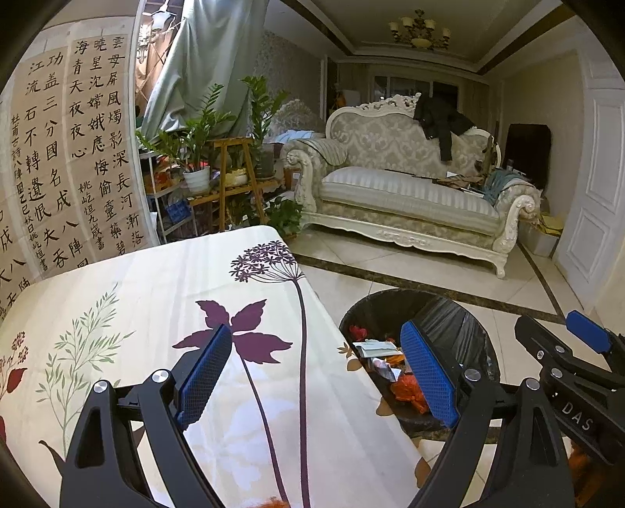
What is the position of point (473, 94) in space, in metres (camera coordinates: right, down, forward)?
(3.486, -3.713, 3.415)

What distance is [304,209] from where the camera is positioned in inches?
67.72

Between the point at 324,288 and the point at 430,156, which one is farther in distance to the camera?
the point at 430,156

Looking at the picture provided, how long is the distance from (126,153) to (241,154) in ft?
2.115

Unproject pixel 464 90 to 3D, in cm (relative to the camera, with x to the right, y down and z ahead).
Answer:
(328.2, -379.3, 348.4)

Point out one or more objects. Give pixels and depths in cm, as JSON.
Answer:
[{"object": "table", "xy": [156, 273], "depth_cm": 34.9}]

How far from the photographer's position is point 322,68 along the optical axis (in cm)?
364.7

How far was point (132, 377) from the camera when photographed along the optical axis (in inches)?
7.30

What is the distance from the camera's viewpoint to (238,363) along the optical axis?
0.223 m

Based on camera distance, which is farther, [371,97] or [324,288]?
[371,97]

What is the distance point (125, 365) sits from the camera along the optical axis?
0.640ft

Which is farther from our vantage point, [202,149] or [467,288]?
[467,288]

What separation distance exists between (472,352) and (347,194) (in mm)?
1341

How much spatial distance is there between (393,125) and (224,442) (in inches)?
88.19

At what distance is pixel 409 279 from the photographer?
54.22 inches

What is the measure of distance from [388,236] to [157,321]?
1.535m

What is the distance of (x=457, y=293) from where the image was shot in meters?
1.259

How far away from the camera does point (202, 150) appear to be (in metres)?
1.142
